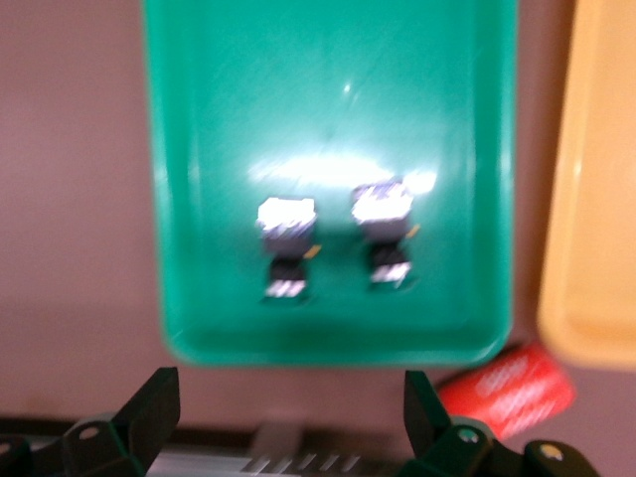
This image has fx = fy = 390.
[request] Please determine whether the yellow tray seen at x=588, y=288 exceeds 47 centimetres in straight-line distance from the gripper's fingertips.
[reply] nope
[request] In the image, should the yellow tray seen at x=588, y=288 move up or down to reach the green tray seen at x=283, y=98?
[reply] up
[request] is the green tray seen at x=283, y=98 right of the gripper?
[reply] nope
